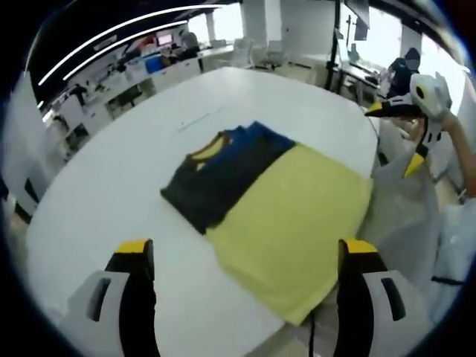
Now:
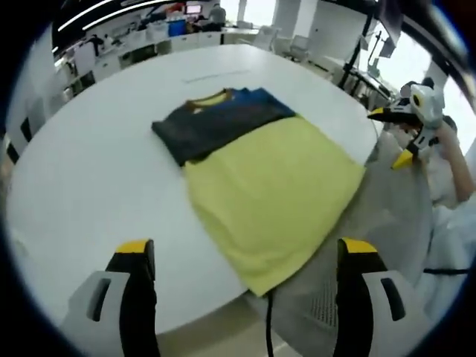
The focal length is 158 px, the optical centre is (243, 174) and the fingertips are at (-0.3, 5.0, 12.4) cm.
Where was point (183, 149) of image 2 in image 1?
[199, 216]
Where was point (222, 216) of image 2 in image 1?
[250, 269]
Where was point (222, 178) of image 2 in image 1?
[243, 236]
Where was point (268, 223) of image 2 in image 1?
[293, 264]
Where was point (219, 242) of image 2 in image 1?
[254, 292]
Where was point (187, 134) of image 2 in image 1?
[198, 197]
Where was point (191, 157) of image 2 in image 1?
[209, 222]
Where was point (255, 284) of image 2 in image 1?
[292, 317]
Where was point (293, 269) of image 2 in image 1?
[322, 296]
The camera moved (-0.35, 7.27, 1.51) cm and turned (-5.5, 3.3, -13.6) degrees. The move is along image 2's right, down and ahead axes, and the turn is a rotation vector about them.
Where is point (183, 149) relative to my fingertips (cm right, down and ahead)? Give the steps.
Match in image 1: (199, 216)
Lens distortion: too large to triangulate
Depth ≈ 26.7 cm
Right of the camera ≈ -10.9 cm
Down from the camera ≈ -4.6 cm
Offset = (right, down, depth) - fingertips = (-10.9, -4.6, 26.7) - (-0.3, 5.0, 12.4) = (-10.6, -9.6, 14.3) cm
Would closing now pinch that exact spot? no
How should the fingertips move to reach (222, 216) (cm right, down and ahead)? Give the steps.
Match in image 1: (250, 269)
Lens distortion: too large to triangulate
Depth ≈ 22.2 cm
Right of the camera ≈ -3.2 cm
Down from the camera ≈ 6.0 cm
Offset = (right, down, depth) - fingertips = (-3.2, 6.0, 22.2) - (-0.3, 5.0, 12.4) = (-2.9, 1.0, 9.8) cm
Would closing now pinch that exact spot? no
